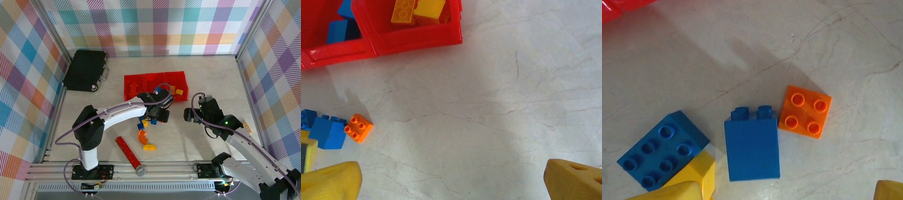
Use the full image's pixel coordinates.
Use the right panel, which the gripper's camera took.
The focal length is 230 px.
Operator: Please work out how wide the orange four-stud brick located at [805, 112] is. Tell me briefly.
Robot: It's about 1.3 in across.
